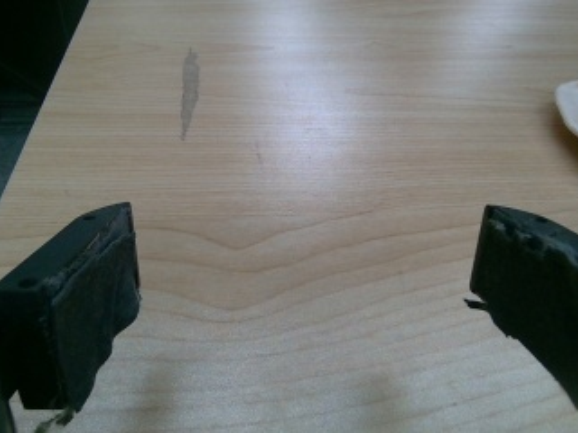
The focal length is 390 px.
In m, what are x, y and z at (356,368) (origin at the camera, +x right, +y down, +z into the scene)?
(0.020, 0.046, 0.120)

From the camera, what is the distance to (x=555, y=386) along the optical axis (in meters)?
0.124

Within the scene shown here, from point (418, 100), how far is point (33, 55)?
1177 millimetres

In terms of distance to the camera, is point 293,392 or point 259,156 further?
point 259,156

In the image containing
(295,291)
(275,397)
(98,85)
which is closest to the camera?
(275,397)

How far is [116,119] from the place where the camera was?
0.615ft

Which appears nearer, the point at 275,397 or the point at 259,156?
the point at 275,397

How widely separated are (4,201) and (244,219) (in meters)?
0.095

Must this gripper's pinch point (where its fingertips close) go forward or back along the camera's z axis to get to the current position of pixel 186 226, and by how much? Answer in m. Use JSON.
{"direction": "forward", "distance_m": 0.035}

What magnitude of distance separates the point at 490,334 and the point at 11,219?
17.6 cm

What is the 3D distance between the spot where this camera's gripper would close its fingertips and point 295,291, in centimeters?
2.8

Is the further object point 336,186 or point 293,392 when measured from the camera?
point 336,186

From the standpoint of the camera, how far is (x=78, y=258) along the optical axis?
6.9 cm

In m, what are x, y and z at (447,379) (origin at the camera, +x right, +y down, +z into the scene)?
(0.048, 0.050, 0.122)

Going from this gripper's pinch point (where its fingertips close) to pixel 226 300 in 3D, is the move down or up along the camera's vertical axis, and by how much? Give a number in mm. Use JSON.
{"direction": "down", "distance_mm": 21}

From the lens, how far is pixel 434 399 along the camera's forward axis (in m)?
0.117

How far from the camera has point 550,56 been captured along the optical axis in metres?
0.285

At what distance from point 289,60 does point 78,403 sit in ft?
0.734

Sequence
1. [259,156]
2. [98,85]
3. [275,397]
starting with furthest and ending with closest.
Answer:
[98,85]
[259,156]
[275,397]

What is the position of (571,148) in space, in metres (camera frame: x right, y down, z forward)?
(0.147, -0.035, 0.212)

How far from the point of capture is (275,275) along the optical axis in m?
0.139

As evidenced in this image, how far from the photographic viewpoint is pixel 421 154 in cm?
19.5

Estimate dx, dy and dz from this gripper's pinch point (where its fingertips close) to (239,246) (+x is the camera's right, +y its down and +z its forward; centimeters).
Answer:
(-2.1, 0.4, 3.2)

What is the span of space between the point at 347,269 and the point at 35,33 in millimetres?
1205

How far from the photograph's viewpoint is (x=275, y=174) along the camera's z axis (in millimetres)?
174

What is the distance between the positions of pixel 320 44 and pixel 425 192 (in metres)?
0.142

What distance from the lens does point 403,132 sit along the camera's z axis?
0.205 meters
